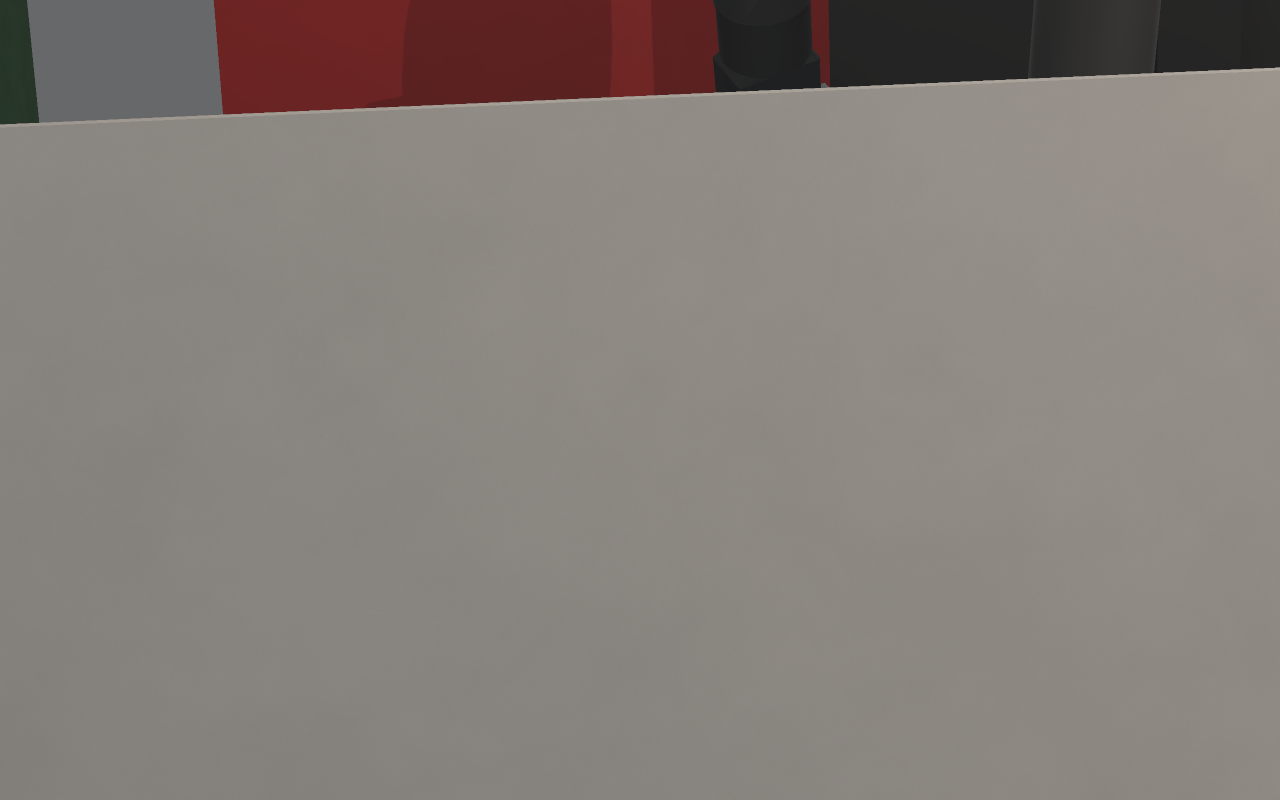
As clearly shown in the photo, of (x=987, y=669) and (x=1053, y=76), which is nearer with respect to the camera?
(x=987, y=669)

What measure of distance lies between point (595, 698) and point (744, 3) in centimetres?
74.7

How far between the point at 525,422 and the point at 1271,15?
91.1 cm

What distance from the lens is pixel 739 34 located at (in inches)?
51.20

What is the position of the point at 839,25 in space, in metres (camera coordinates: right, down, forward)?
(0.146, -0.274, 1.413)

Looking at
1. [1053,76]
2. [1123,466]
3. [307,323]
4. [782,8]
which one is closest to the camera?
[307,323]

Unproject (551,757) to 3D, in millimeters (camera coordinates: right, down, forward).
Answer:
(-29, 117, 629)

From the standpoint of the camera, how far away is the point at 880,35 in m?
1.407

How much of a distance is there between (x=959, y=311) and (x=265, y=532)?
23.0cm

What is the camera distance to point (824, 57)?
163.5 centimetres

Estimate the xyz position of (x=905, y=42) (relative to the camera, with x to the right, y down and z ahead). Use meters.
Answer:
(0.193, -0.260, 1.403)

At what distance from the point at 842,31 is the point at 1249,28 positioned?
28.5 centimetres

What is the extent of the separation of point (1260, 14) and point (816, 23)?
40.9 centimetres

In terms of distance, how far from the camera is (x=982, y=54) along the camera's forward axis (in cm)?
139.1

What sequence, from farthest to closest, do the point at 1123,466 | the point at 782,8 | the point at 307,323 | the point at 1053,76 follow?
the point at 782,8 > the point at 1053,76 > the point at 1123,466 > the point at 307,323

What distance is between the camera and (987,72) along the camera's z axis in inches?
54.81

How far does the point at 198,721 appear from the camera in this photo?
614 mm

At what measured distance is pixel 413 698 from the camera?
62.0 cm

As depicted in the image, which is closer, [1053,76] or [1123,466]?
[1123,466]

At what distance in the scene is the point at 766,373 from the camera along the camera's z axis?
61.2cm

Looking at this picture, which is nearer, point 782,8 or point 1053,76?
point 1053,76

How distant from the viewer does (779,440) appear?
0.617 meters
